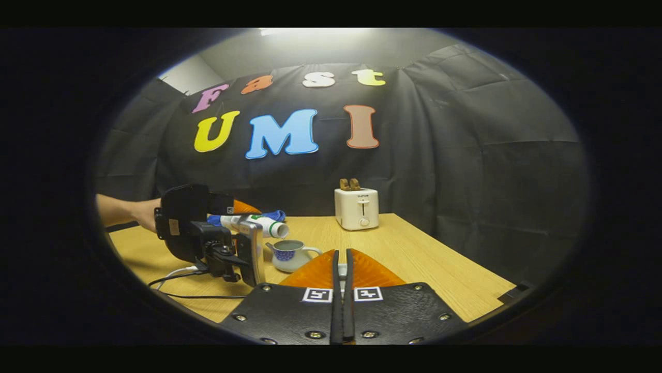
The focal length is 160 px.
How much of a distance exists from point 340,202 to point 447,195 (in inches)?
19.90

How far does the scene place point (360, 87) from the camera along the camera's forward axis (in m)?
0.623

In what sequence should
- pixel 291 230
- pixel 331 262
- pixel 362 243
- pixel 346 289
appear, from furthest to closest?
pixel 291 230 → pixel 362 243 → pixel 331 262 → pixel 346 289

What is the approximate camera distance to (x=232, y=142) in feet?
2.223

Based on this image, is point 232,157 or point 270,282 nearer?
point 270,282

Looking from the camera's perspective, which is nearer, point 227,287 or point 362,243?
point 227,287

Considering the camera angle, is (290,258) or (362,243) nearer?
(290,258)

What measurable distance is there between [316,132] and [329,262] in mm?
703

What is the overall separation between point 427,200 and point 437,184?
10.6cm

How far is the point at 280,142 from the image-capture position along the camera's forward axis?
0.685 metres

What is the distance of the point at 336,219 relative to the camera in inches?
25.40

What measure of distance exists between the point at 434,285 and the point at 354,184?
1.567 ft

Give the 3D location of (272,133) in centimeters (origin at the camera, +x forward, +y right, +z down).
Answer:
(67.6, -29.6, -36.9)

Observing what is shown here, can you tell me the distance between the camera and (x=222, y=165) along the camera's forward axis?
0.699m

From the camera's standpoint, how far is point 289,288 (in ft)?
0.225

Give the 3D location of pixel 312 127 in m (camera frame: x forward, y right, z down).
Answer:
(0.673, -0.090, -0.387)

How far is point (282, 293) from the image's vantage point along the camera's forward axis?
0.208 feet

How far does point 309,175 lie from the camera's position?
0.716m

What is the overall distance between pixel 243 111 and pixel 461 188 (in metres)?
1.207

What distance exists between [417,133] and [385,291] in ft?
2.711

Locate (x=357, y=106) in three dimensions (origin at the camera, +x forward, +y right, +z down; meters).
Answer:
(0.650, 0.133, -0.530)

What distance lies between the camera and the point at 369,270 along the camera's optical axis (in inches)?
3.85

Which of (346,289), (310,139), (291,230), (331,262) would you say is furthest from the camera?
(310,139)
